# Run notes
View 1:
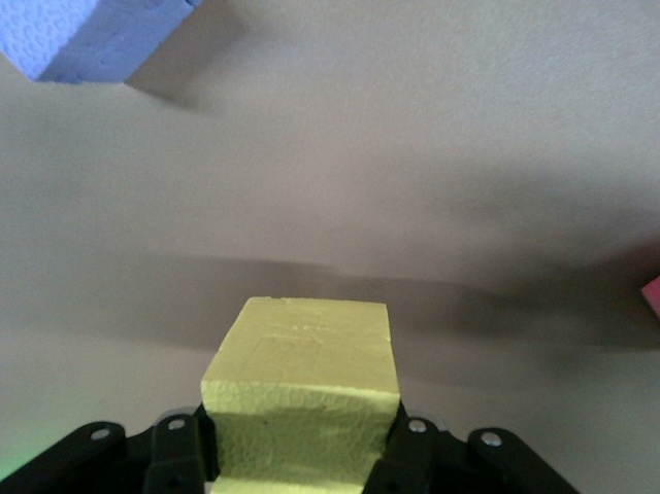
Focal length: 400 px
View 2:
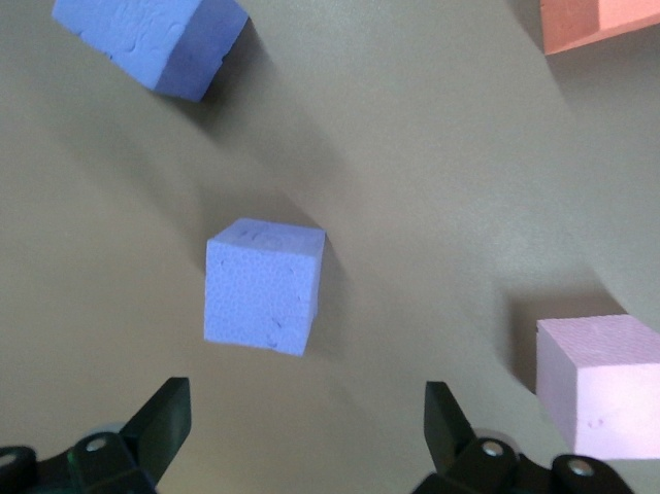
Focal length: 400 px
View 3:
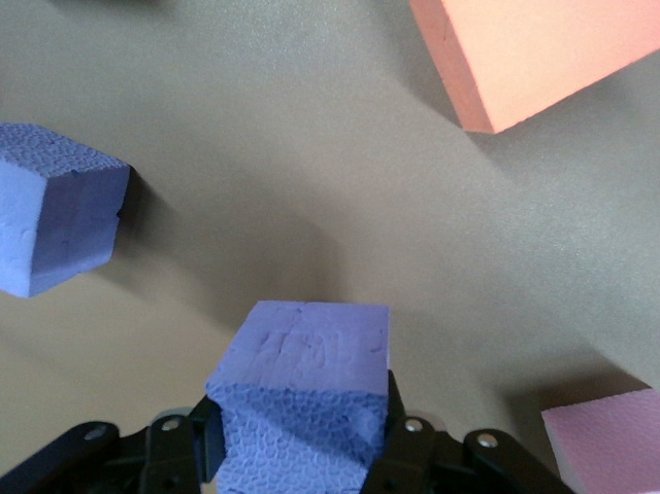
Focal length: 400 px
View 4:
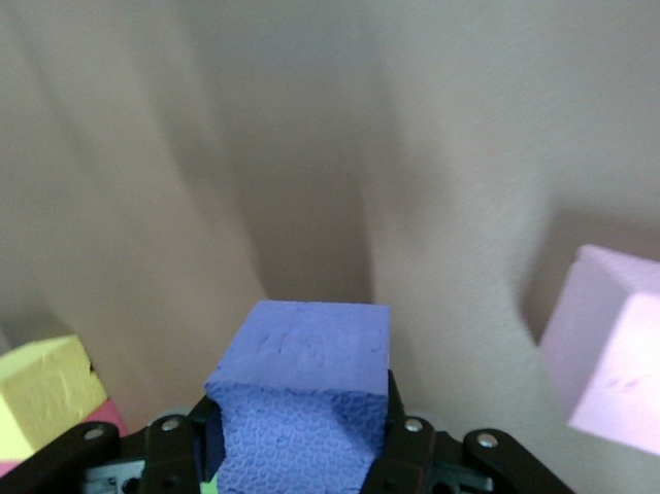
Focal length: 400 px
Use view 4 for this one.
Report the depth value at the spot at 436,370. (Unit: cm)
23.3
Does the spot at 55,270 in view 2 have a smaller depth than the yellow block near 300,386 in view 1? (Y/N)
N.
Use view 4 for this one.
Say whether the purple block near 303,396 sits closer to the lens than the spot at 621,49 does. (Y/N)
Y.
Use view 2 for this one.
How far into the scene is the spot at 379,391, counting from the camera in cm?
29.8
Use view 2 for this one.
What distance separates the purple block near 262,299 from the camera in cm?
21.9
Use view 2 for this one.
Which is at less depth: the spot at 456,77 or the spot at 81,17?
spot at 81,17
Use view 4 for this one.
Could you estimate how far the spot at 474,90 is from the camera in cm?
18.4
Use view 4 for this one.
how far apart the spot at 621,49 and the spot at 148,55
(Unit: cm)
23.0
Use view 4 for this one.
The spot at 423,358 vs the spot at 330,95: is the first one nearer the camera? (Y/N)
N.
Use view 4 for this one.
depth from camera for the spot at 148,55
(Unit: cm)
21.8
